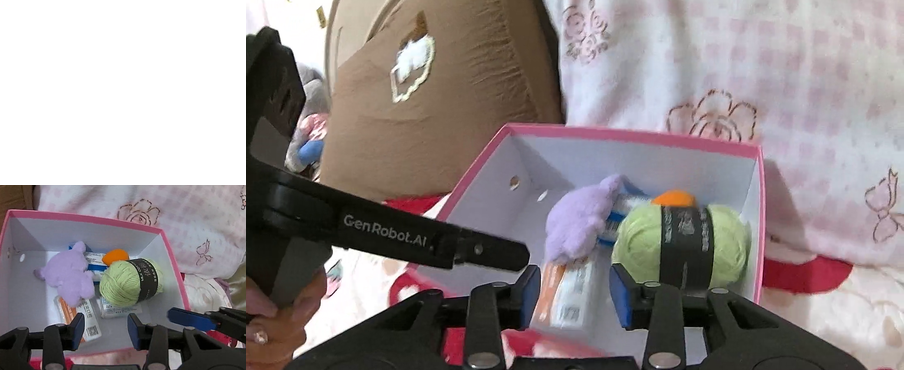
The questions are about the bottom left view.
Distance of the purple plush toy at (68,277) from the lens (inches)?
10.3
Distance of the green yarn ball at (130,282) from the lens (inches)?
10.3
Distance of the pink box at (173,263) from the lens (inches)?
11.7
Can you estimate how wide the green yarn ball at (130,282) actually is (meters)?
0.075
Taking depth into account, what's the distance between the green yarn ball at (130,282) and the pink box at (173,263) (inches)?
3.8
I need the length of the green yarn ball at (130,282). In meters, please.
0.109
